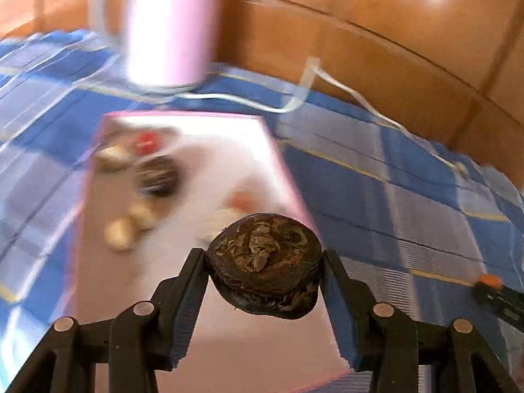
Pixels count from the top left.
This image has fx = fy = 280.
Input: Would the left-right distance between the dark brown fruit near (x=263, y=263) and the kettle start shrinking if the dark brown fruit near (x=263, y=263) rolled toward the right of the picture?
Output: no
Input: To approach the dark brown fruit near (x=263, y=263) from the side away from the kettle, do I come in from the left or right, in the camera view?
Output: right
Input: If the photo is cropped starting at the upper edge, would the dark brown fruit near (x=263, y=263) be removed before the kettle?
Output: no
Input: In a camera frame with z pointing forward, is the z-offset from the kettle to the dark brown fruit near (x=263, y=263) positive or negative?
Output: negative
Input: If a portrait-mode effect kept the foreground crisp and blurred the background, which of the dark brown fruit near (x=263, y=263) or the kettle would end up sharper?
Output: the dark brown fruit
